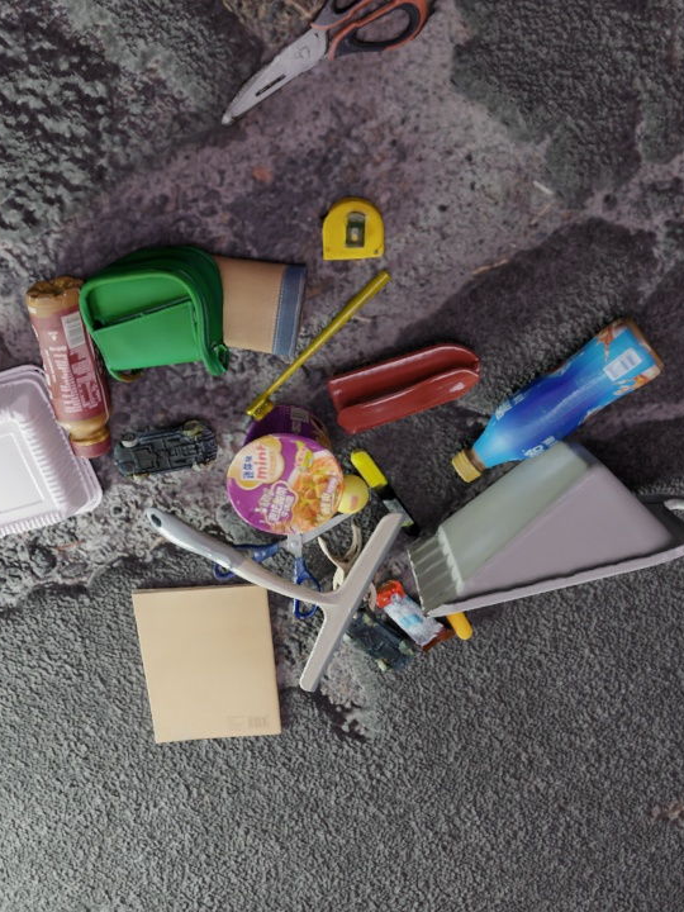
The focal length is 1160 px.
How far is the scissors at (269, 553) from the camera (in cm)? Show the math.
Edges: (212, 571), (361, 547)
Physical size parallel to the image plane ≈ 16.1 cm
Size in the image = √((361 − 212)² + (571 − 547)²) = 151 px
Depth = focal length × physical size ÷ size in the image = 1160 × 16.1 ÷ 151 = 123.7 cm
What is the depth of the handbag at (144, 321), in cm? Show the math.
Edges: (80, 310), (223, 310)
Physical size parallel to the image plane ≈ 13.3 cm
Size in the image = 223 − 80 = 143 px
Depth = focal length × physical size ÷ size in the image = 1160 × 13.3 ÷ 143 = 107.9 cm
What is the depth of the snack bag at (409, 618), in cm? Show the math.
Edges: (378, 586), (440, 642)
Physical size parallel to the image plane ≈ 9.1 cm
Size in the image = √((440 − 378)² + (642 − 586)²) = 84 px
Depth = focal length × physical size ÷ size in the image = 1160 × 9.1 ÷ 84 = 125.7 cm
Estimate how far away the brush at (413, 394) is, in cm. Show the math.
Edges: (335, 408), (479, 360)
Physical size parallel to the image plane ≈ 14.6 cm
Size in the image = √((479 − 335)² + (408 − 360)²) = 152 px
Depth = focal length × physical size ÷ size in the image = 1160 × 14.6 ÷ 152 = 111.4 cm
